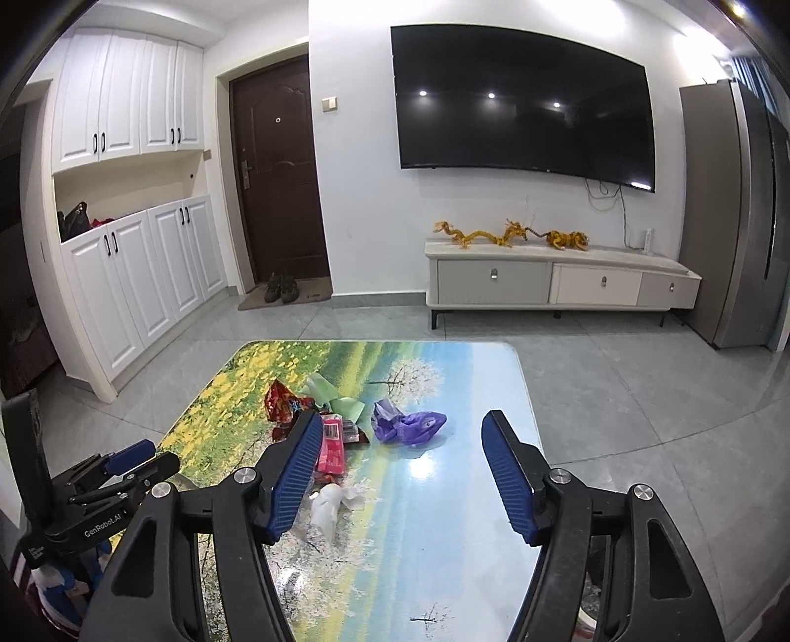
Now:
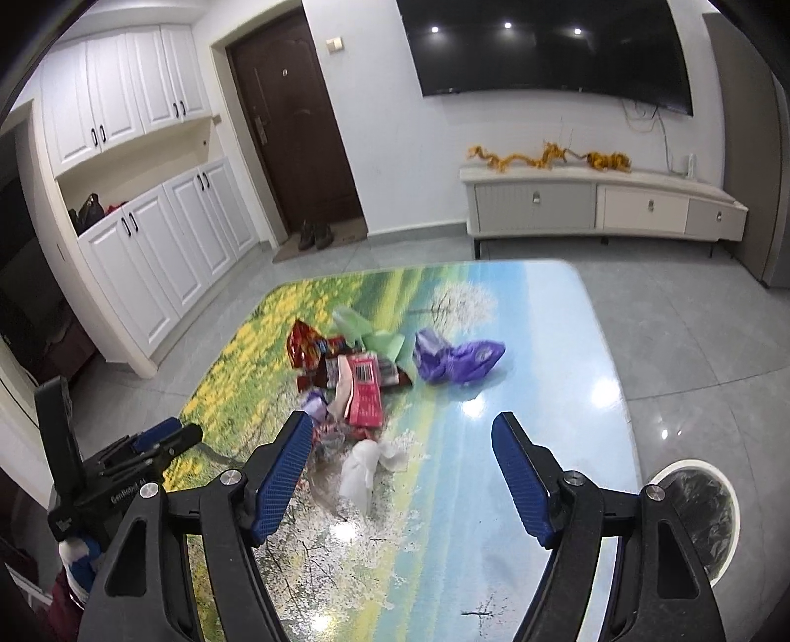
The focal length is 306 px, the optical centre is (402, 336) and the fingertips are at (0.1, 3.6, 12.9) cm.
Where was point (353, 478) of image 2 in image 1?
[321, 512]
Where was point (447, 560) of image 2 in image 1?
[396, 578]
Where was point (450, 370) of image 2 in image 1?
[400, 434]
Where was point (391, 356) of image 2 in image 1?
[353, 419]
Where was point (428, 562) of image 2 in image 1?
[382, 579]
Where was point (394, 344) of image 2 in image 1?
[355, 409]
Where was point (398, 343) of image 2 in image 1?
[359, 408]
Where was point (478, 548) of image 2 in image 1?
[421, 569]
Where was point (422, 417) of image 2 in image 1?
[376, 469]
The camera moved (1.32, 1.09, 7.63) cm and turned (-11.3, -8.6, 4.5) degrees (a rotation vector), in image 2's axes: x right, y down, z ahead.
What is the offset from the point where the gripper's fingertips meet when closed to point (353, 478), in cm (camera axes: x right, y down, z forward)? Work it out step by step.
Same point in image 1: (321, 512)
Lens distortion: too large to triangulate
Depth by eye ≈ 22.4 cm
Right of the camera ≈ -3.9 cm
Down from the camera ≈ 11.3 cm
Offset = (right, down, depth) - fingertips = (-3.9, 11.3, 22.4) - (0.1, 3.6, 12.9) = (-4.0, 7.7, 9.5) cm
Between the fingers? no
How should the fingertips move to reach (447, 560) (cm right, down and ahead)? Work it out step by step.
Same point in image 1: (396, 578)
Lens distortion: too large to triangulate
Depth by eye ≈ 18.3 cm
Right of the camera ≈ 3.4 cm
Down from the camera ≈ 16.9 cm
Offset = (right, down, depth) - fingertips = (3.4, 16.9, 18.3) - (0.1, 3.6, 12.9) = (3.3, 13.3, 5.4) cm
Between the fingers? no
